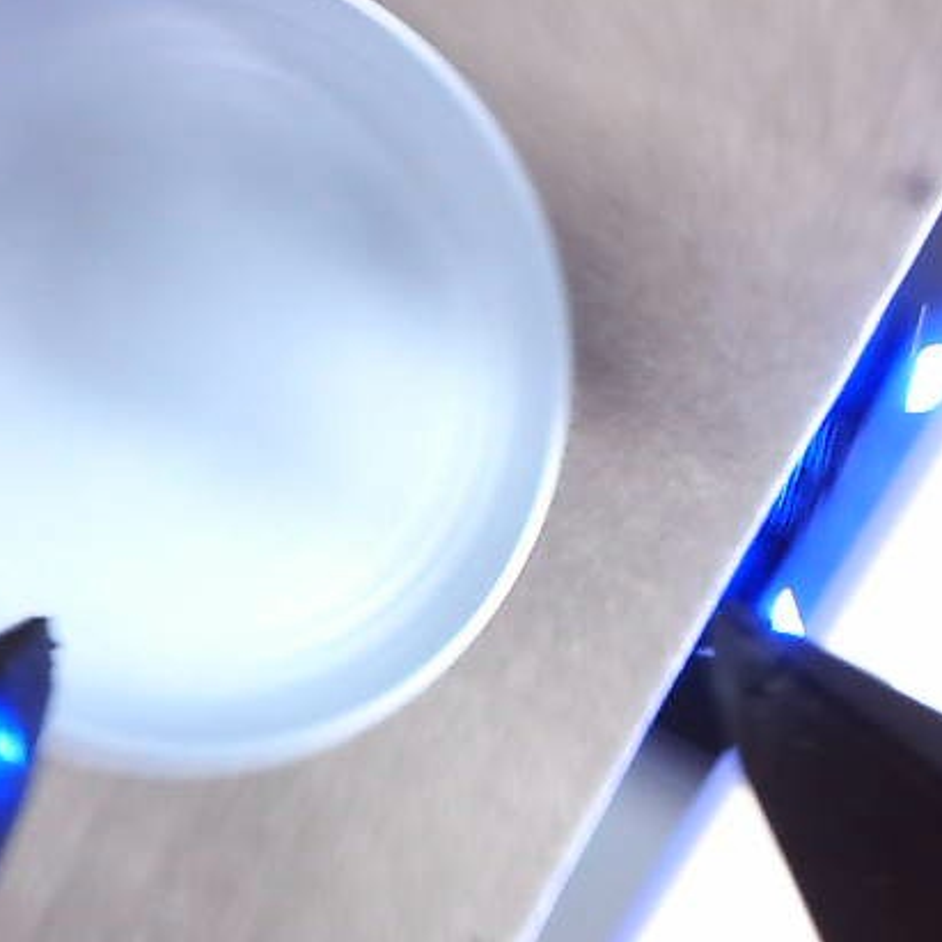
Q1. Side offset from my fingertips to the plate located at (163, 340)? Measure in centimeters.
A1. 5.8 cm left, approximately.

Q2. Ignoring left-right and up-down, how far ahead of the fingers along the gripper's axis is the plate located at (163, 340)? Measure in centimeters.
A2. Approximately 14.8 cm.

